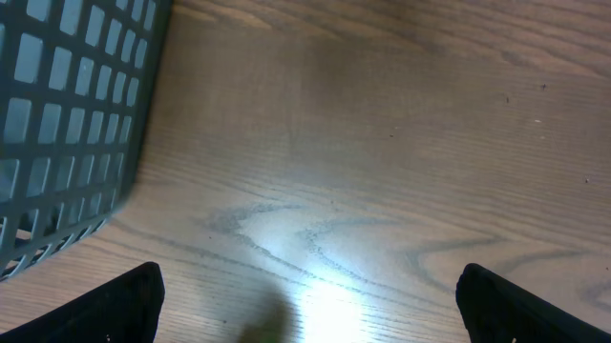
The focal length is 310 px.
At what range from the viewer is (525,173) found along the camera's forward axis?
1.059 feet

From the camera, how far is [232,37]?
1.089 ft

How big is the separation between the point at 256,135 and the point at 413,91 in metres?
0.173

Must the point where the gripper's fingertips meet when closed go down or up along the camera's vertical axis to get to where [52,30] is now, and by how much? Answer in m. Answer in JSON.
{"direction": "up", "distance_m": 0.119}

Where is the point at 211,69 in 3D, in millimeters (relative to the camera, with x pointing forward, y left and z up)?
(335, 104, 112)

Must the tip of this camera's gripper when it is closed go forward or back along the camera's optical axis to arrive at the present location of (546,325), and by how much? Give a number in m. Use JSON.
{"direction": "back", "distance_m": 0.033}

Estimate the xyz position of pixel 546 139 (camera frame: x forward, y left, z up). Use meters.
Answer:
(0.319, -0.249, 0.034)

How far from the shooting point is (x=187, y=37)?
1.099 feet

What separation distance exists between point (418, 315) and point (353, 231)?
11.9 cm

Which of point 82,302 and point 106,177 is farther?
point 106,177

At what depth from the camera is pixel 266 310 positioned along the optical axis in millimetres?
349

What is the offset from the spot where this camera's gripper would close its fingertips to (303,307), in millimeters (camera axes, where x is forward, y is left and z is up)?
(251, 4, -118)

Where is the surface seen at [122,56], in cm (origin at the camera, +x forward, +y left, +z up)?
(26.0, 15.6, 9.8)

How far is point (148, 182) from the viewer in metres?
0.348

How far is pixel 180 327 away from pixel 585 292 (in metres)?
0.447

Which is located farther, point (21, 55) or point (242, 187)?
point (242, 187)

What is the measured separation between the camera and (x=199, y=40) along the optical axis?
0.334 m

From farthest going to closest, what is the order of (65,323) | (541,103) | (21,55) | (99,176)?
(541,103)
(99,176)
(21,55)
(65,323)

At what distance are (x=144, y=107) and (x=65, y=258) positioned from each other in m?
0.207

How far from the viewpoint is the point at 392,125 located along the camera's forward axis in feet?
1.076

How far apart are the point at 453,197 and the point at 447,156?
0.044m

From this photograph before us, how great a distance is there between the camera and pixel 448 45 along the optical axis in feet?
1.048

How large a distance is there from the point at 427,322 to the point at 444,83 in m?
0.260

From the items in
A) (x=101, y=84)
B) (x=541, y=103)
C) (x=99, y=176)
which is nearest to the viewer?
(x=101, y=84)

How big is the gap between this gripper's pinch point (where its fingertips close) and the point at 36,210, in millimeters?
217

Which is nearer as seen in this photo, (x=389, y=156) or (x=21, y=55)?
(x=21, y=55)

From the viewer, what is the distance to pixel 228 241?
0.347 meters
